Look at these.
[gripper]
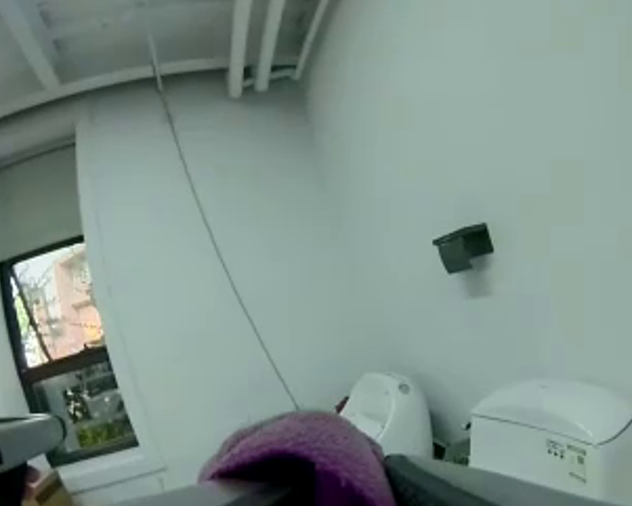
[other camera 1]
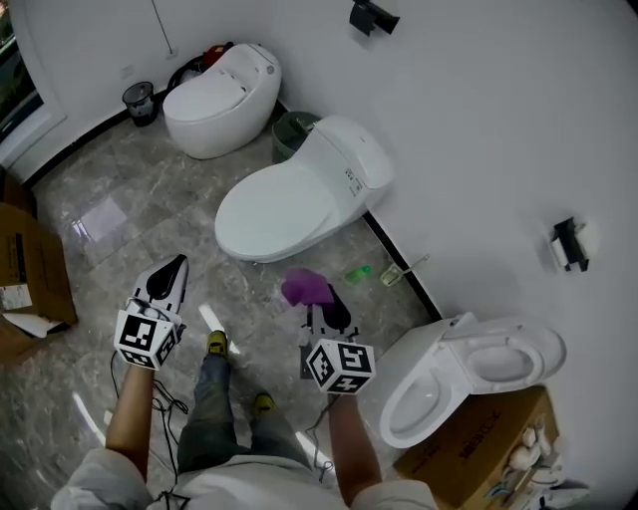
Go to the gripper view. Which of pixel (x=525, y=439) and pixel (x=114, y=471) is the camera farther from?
pixel (x=114, y=471)
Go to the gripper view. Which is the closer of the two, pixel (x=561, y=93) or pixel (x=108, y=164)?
pixel (x=561, y=93)
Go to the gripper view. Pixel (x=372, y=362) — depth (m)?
1.95
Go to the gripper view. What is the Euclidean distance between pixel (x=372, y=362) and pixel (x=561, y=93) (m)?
1.76
